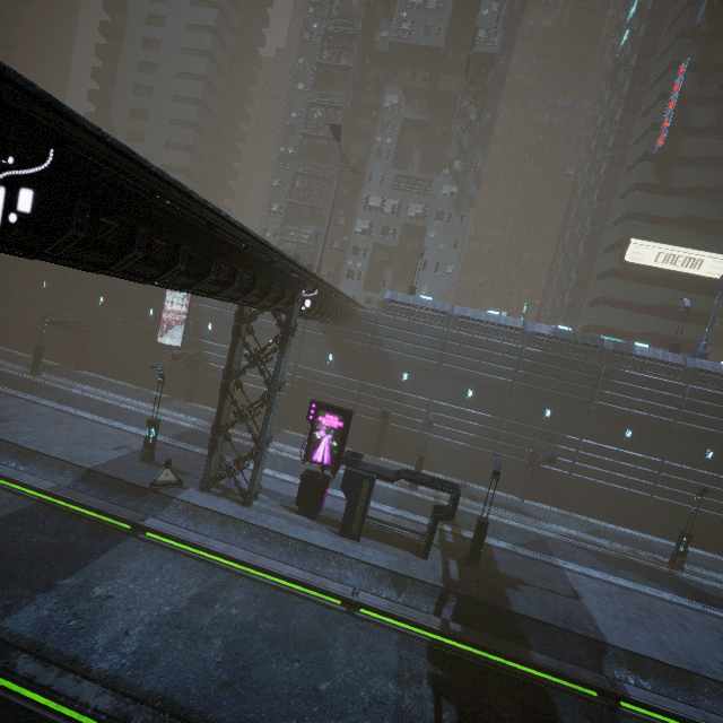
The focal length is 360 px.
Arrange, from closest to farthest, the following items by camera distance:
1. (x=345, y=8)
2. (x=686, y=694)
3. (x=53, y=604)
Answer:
(x=53, y=604) < (x=686, y=694) < (x=345, y=8)

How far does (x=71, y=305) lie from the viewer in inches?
1399

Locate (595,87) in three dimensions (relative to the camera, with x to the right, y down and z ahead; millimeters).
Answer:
(40102, -46866, 61844)

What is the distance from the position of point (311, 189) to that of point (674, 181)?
3838 cm

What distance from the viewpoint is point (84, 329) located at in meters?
34.3

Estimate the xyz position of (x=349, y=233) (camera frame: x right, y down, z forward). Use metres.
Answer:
(-1.47, -15.93, 44.91)

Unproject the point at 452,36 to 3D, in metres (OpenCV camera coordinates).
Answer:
(10.54, -37.65, 41.91)

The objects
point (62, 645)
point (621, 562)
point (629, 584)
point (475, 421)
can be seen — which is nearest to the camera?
point (62, 645)

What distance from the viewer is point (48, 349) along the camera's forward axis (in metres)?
36.2

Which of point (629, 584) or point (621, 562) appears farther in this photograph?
point (621, 562)

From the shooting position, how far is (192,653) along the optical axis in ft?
38.0

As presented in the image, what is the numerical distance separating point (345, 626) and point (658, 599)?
1739 cm

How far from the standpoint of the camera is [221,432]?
18766 mm

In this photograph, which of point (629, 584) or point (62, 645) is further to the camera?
point (629, 584)

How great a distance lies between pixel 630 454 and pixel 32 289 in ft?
185

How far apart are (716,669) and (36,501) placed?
3056cm

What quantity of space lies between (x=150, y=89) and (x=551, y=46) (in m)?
65.5

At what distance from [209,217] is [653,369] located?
32668mm

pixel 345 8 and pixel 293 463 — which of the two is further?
pixel 345 8

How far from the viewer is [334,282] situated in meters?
45.5

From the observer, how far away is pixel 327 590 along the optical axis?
48.4ft

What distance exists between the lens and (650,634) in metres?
16.2

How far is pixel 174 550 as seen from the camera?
15.8 metres
